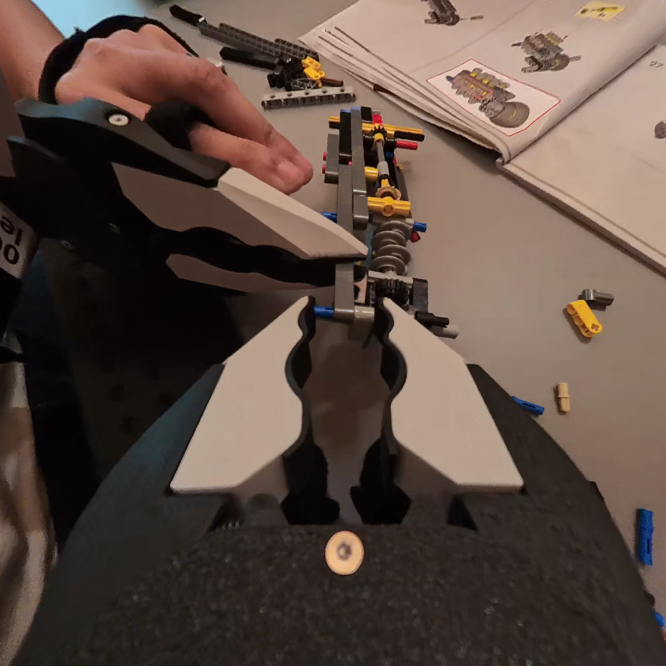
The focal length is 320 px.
Operator: Is the distance from the camera to pixel x=255, y=230 smaller than the distance from the camera to pixel x=488, y=263?
Robot: Yes
Operator: The grey end beam at x=347, y=302 is how far from the camera? Reply in plain English.
Robot: Around 13 cm.
Operator: how far away is pixel x=337, y=180 from the grey end beam at x=347, y=302
Reply in plain English.
Robot: approx 9 cm
Operator: What's the camera depth reading for pixel x=337, y=180? Reply in plain English.
Robot: 18 cm.
Operator: What's the camera's distance to pixel x=34, y=235? Reply in plain English.
Robot: Pixel x=34, y=235 sits about 17 cm away.
Operator: Pixel x=496, y=432 — depth? Reply in plain English.
Robot: That's 7 cm.
Operator: Between pixel x=496, y=432 and pixel x=443, y=306, what's the distance? Reply in plain English.
Robot: The distance is about 15 cm.
Operator: For this image, determine the depth of pixel x=443, y=306. Reply in plain English.
Robot: Roughly 21 cm from the viewpoint.
